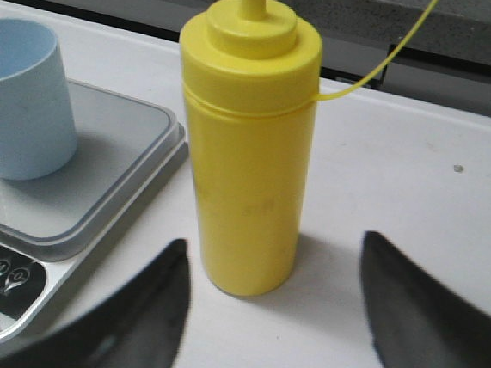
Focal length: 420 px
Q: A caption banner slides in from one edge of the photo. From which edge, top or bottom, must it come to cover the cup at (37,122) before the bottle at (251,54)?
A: Bottom
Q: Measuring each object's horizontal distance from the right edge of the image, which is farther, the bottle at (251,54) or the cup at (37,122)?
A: The cup
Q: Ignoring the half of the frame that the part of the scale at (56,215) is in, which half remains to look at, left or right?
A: Right
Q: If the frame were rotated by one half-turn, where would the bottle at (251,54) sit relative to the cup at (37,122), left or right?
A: Left
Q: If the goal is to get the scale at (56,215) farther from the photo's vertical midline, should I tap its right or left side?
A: Right
